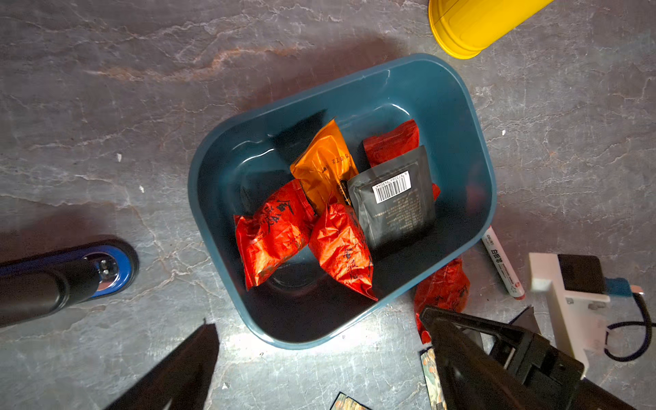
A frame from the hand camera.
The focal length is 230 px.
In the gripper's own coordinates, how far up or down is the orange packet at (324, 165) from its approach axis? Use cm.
Up by 2.5 centimeters
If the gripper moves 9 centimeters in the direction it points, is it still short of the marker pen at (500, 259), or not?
Yes
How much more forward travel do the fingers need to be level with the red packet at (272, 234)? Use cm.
8.8 centimeters
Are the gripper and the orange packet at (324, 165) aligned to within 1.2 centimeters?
No
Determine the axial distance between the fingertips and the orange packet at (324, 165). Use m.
0.128 meters
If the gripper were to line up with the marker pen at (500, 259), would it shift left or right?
Right
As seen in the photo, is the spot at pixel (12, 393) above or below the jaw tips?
Below
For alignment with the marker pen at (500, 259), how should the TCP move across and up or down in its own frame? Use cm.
Right by 21.8 centimeters, down by 10.0 centimeters
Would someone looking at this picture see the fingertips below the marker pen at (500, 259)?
Yes
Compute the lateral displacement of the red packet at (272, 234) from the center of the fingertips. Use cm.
Left by 4.2 centimeters
